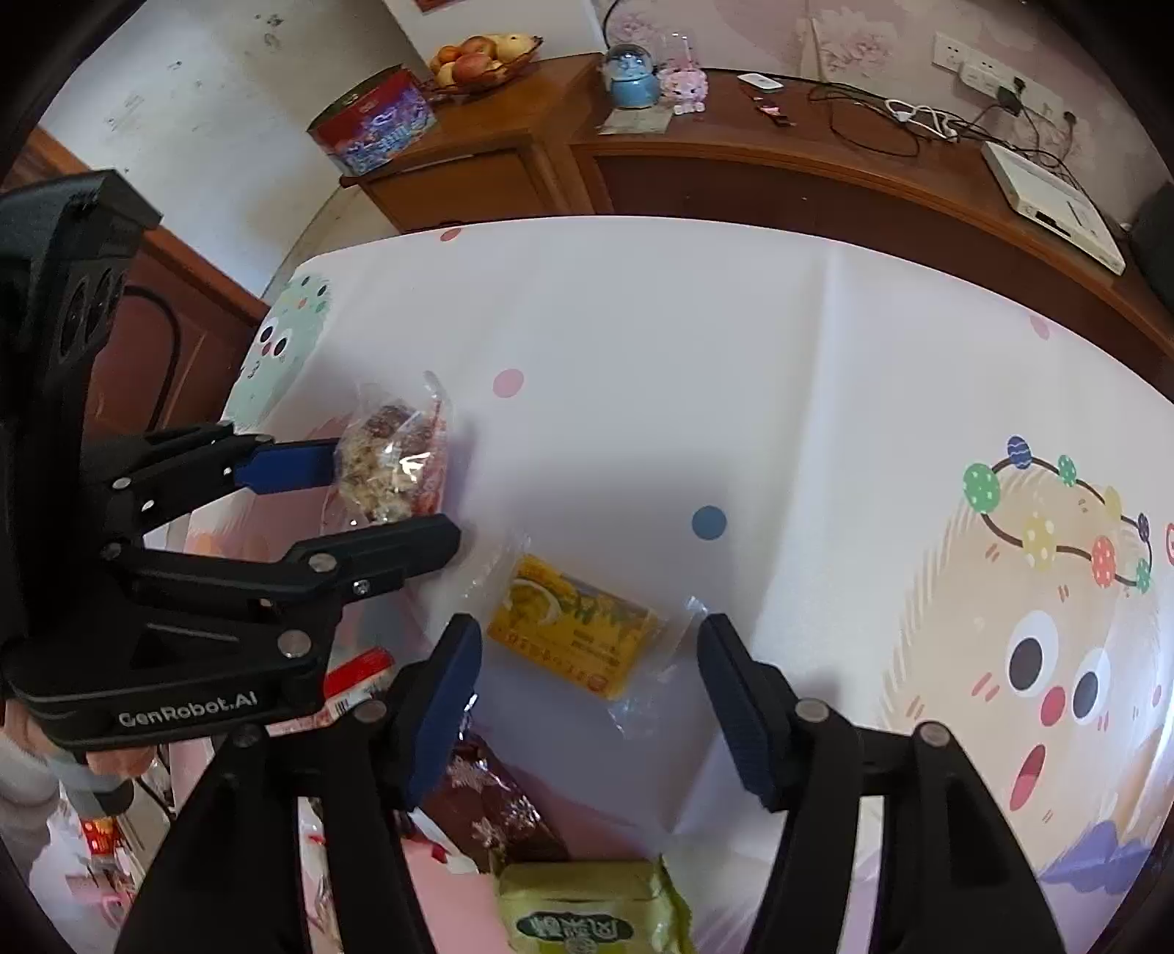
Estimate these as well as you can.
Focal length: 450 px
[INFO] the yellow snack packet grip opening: 2.9 cm
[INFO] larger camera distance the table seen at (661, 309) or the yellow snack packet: The table
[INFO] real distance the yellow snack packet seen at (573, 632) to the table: 11.5 cm
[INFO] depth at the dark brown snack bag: 11.4 cm
